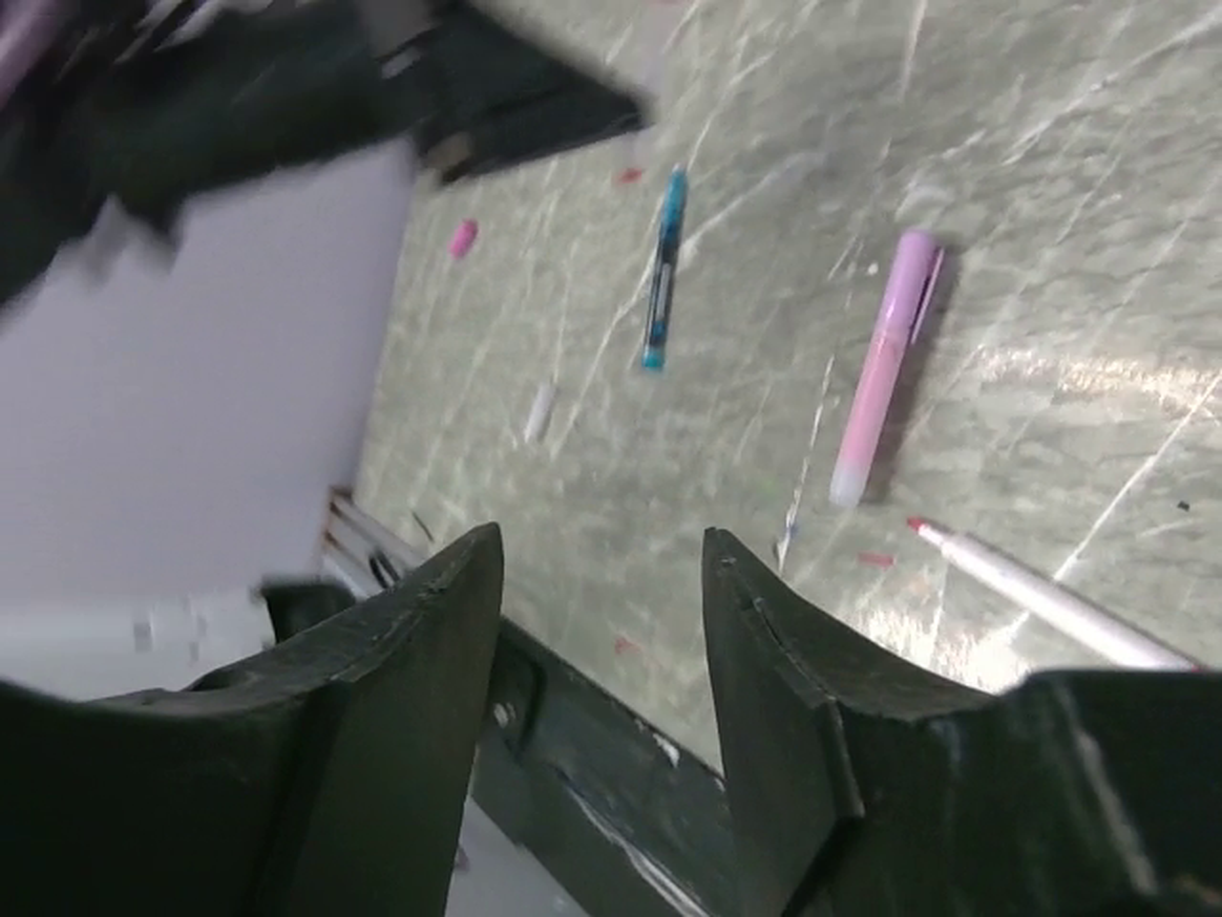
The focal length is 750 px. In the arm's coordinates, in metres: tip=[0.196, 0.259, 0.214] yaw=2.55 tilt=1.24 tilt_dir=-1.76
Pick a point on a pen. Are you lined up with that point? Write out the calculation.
Pen: pixel (676, 190)
Going straight down, the gripper lands at: (1024, 567)
Gap right in the image ≈ -0.170 m
Gap up in the image ≈ 0.221 m
Image right, in the arm's axes = (cos(yaw), sin(yaw)) = (cos(2.55), sin(2.55)) = (-0.830, 0.558)
Image up, in the arm's axes = (-sin(yaw), cos(yaw)) = (-0.558, -0.830)
Move = gap right × image right + gap up × image up = -0.170 × (-0.830, 0.558) + 0.221 × (-0.558, -0.830) = (0.018, -0.278) m
New position = tip + move = (0.196, 0.259) + (0.018, -0.278) = (0.214, -0.019) m
Distance to move = √(0.018² + (-0.278)²) = 0.279 m
Lined up (within 0.02 m)? 0.279 ≥ 0.02, so no
